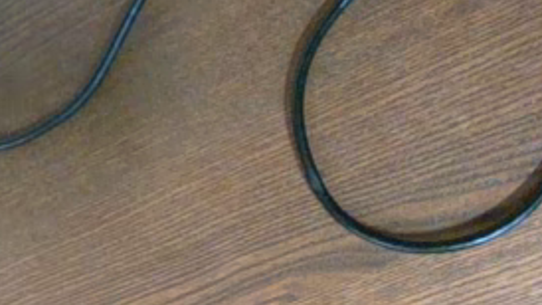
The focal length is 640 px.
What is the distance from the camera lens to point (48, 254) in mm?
320

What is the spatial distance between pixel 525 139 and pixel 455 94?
35mm

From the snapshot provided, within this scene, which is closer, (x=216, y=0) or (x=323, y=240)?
(x=323, y=240)

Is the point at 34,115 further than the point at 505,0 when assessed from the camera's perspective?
Yes

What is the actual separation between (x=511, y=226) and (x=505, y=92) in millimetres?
58

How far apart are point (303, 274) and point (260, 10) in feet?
0.416

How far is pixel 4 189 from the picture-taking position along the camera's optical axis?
33.0 centimetres

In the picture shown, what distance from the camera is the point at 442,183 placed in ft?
0.949

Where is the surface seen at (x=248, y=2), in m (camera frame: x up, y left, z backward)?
(0.071, 0.012, -0.318)

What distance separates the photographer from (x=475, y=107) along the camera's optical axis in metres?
0.291

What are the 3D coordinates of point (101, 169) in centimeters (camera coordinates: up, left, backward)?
(-0.9, 8.6, -32.1)

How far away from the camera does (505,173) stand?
285mm

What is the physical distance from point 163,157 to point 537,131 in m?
0.168

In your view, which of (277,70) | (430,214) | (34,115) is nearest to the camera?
(430,214)

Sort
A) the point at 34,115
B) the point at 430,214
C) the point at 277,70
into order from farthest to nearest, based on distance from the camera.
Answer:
the point at 34,115, the point at 277,70, the point at 430,214

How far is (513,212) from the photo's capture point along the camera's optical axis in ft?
0.919

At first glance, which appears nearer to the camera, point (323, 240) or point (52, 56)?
point (323, 240)

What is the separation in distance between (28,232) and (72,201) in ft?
0.099

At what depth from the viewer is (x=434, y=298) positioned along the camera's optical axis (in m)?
0.283

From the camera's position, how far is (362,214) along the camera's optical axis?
293 mm

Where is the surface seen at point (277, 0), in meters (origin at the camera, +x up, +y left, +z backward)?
(0.071, -0.002, -0.316)

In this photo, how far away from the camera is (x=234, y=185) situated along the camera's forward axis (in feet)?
1.006

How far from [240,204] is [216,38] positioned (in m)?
0.082
